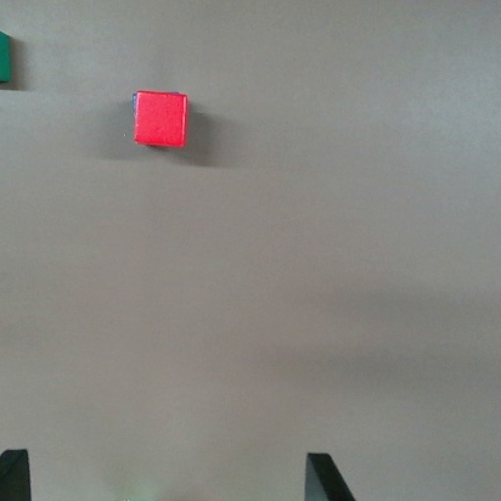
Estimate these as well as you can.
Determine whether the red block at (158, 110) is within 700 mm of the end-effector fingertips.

yes

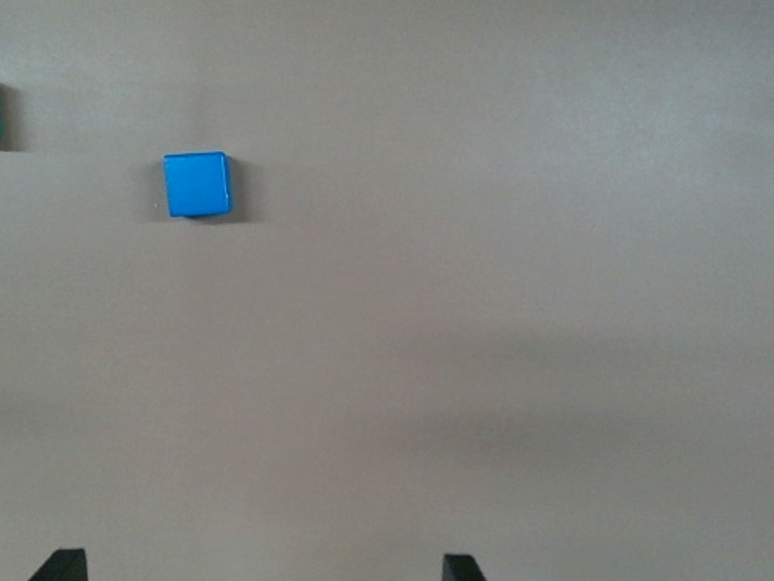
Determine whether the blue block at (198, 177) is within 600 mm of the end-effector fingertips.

yes

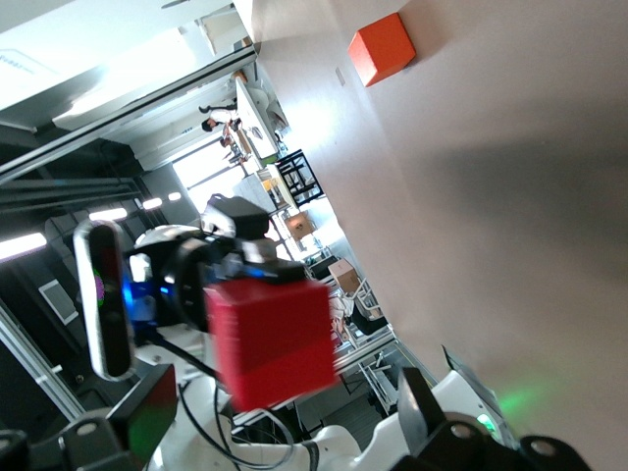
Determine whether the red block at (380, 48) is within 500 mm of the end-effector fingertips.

yes

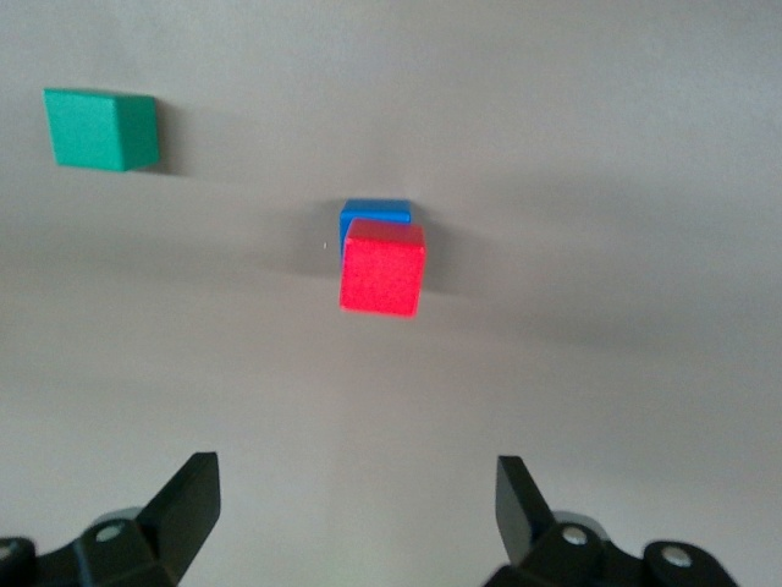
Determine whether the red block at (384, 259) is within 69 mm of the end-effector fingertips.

no

